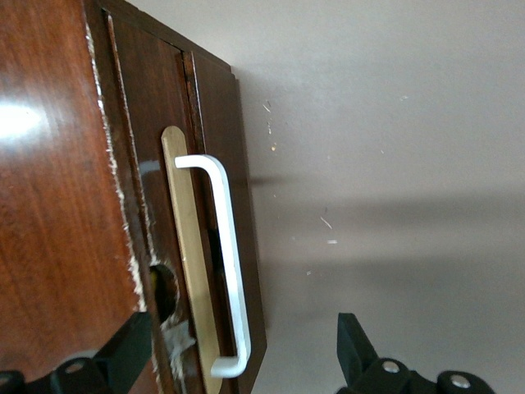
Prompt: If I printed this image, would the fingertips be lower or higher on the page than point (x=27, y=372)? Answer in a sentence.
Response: In the image, the fingertips appear higher than point (x=27, y=372).

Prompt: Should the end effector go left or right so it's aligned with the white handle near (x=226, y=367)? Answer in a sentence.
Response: The white handle near (x=226, y=367) is positioned to the gripper's left.

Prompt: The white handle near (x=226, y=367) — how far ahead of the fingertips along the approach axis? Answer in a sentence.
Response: Only counting the approach direction, the white handle near (x=226, y=367) is forward of the fingertip plane by 0.065 meters.

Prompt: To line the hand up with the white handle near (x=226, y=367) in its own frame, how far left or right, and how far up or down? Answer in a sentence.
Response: The in-plane displacement from the gripper axis to the white handle near (x=226, y=367) amounts to 0.018 meters left and 0.067 meters down.

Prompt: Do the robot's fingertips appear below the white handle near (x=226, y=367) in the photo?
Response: No.

